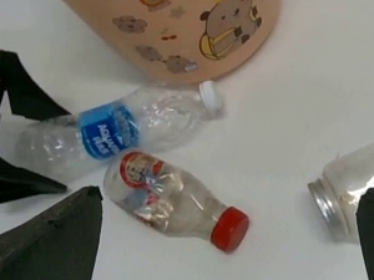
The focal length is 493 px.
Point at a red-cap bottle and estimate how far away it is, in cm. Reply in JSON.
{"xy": [167, 199], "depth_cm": 47.7}
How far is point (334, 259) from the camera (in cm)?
44.0
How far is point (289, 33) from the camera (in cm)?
55.9
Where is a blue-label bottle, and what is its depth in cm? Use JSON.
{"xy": [118, 127], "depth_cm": 52.1}
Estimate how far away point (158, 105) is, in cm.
56.5
